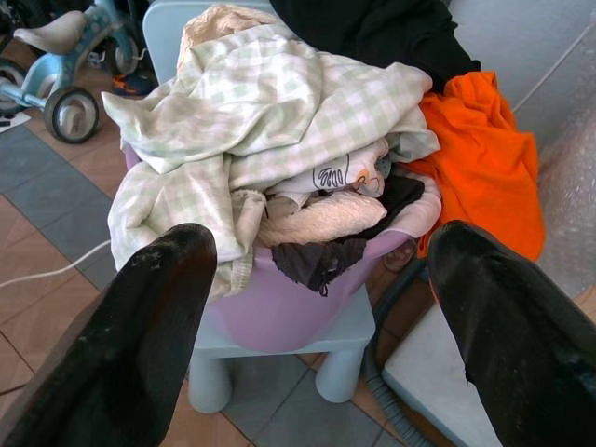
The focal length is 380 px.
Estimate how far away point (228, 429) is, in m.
0.77
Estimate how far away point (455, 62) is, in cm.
39.9
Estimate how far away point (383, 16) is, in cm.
41.1
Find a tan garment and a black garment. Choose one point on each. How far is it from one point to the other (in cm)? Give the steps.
Tan garment: at (220, 20), depth: about 46.1 cm
Black garment: at (311, 264), depth: about 29.7 cm
Difference across the image: about 29.9 cm
Depth difference = 46.1 - 29.7 = 16.4 cm
Distance = sqrt(difference across the image^2 + depth difference^2) = sqrt(29.9^2 + 16.4^2) = 34.1 cm
